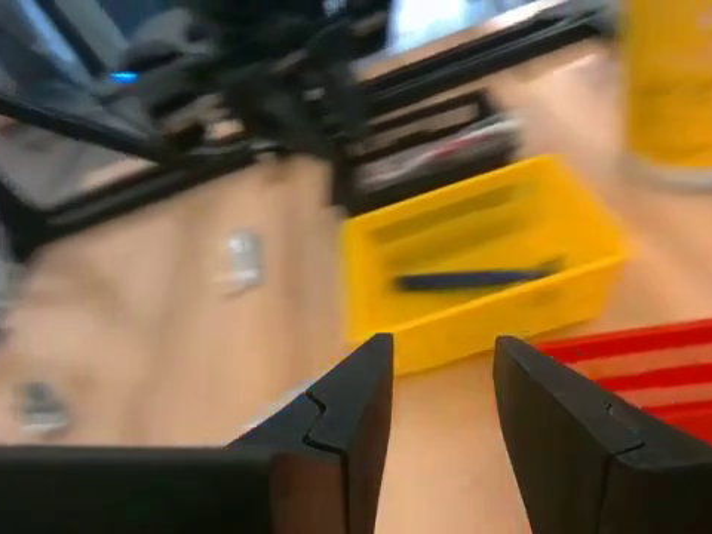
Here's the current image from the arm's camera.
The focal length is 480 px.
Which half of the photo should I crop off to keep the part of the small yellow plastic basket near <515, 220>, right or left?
left
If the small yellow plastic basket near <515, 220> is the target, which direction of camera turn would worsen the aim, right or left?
left
